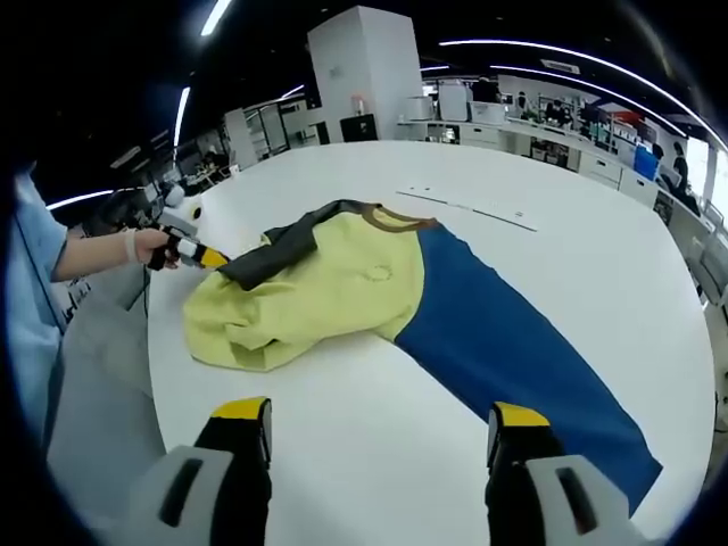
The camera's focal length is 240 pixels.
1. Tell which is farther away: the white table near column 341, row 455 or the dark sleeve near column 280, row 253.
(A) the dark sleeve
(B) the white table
(A)
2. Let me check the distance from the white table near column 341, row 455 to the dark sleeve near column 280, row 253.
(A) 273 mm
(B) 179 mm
(A)
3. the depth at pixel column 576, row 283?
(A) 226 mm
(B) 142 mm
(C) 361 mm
(A)
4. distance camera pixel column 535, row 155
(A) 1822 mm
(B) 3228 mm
(B)
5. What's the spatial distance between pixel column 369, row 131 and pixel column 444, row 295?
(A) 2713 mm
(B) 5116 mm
(A)
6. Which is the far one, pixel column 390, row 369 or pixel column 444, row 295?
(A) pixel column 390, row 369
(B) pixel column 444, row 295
(B)
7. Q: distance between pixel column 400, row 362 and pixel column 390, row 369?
11 mm
